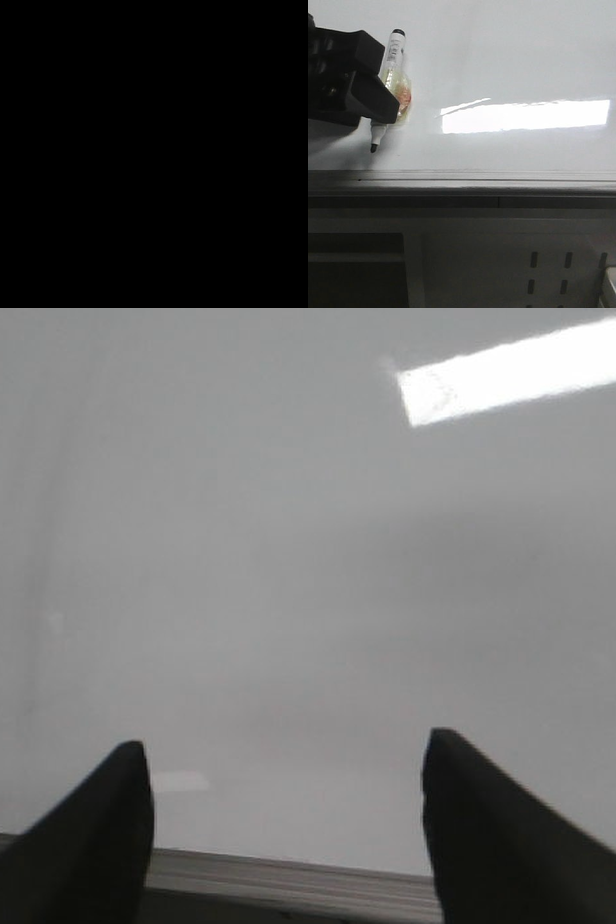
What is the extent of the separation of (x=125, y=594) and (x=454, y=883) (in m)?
0.265

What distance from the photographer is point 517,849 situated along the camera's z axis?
0.079 m

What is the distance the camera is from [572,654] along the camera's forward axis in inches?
10.43

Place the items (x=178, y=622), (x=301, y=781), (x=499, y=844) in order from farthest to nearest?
(x=178, y=622)
(x=301, y=781)
(x=499, y=844)

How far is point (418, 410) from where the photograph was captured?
0.292 meters

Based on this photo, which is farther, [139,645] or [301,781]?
[139,645]

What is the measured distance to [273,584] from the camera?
0.308m

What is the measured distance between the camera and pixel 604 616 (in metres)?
0.263

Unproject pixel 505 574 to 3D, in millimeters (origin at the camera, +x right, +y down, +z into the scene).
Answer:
(82, -17, 275)

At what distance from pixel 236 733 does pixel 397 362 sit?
0.185m

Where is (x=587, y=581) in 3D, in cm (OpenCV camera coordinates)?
(11.1, -1.4, 26.6)

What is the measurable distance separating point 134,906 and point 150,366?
297mm

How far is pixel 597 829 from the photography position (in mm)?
258

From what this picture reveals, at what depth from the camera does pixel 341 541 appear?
299 millimetres

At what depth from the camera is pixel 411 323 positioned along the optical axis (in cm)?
29.5

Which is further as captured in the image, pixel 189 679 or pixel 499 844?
pixel 189 679

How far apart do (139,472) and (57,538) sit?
0.061 metres

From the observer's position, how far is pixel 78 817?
0.086m

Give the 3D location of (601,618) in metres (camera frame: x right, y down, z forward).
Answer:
(0.115, 0.001, 0.263)

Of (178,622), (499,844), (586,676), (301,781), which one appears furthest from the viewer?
(178,622)

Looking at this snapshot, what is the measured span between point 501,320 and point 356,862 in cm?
23.9

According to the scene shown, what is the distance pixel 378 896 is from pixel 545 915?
0.218 m

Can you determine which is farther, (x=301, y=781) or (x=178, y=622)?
(x=178, y=622)
